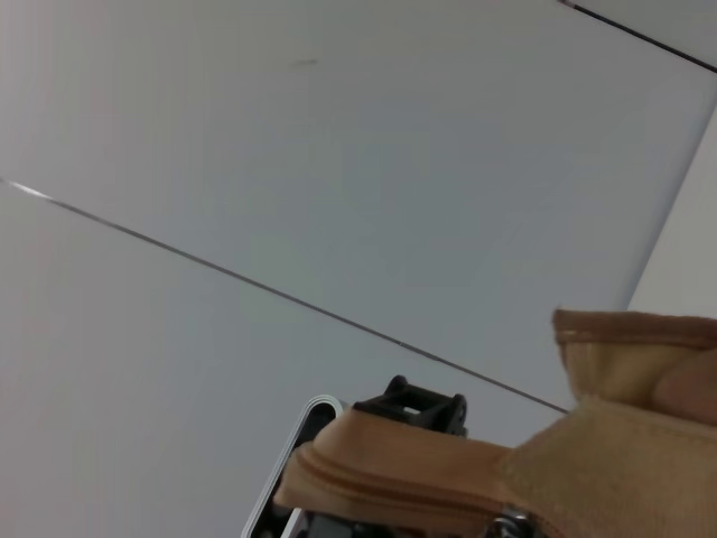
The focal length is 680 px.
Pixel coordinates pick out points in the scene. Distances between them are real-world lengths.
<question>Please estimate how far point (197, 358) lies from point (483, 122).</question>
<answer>15.8 inches</answer>
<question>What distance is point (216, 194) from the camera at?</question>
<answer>28.7 inches</answer>
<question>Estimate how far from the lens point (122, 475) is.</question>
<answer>29.0 inches</answer>
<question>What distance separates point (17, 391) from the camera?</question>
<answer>28.7 inches</answer>
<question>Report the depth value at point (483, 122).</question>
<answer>29.0 inches</answer>
